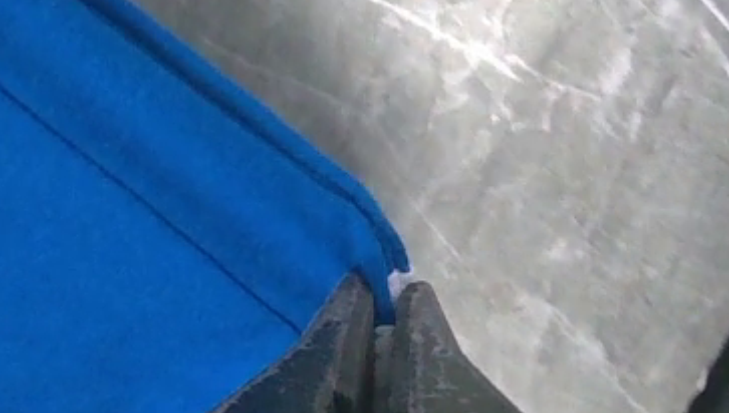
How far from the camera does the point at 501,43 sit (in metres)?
0.18

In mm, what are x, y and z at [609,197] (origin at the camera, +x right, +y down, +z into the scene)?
(55, -2, 192)

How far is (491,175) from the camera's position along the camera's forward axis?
0.19 metres

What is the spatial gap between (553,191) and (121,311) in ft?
0.31

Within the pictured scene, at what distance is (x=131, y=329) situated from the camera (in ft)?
0.58

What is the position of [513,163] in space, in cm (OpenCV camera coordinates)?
(3.3, -0.9, 18.7)

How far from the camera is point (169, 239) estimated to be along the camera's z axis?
176 millimetres

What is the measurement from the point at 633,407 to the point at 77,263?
0.13 m

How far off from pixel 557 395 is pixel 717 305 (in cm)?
4.4

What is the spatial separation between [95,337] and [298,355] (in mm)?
86

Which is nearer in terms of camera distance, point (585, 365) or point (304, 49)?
point (304, 49)

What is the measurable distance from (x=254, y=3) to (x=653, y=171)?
95 millimetres

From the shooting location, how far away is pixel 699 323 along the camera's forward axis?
0.658ft

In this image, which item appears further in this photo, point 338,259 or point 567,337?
point 567,337

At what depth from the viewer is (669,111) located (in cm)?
19.1

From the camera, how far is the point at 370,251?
0.18m

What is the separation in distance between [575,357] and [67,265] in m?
0.11

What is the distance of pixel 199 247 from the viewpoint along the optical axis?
176mm

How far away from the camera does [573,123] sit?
7.39 inches

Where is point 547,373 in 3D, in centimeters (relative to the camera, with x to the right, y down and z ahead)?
(4.2, 3.8, 19.7)
